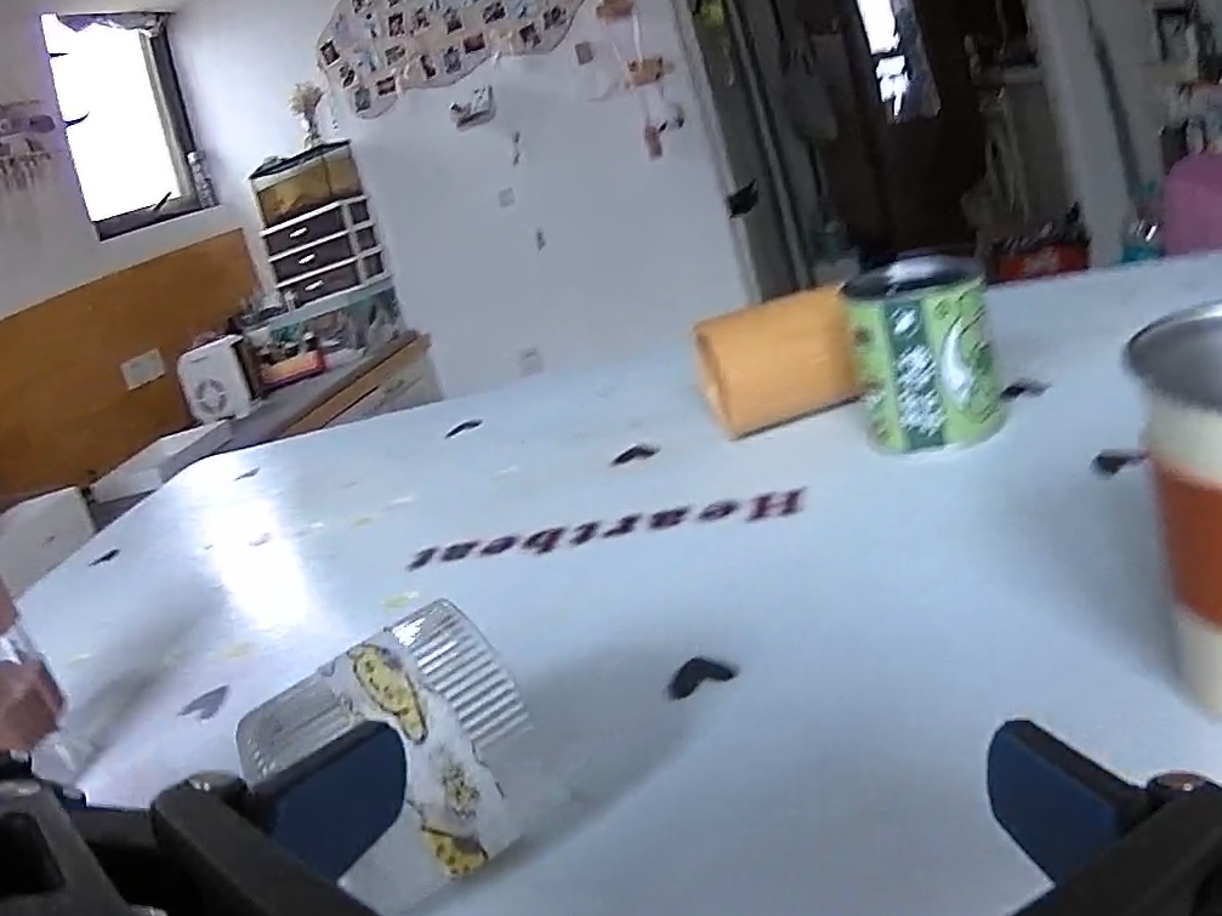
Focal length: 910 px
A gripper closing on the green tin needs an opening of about 70 mm.
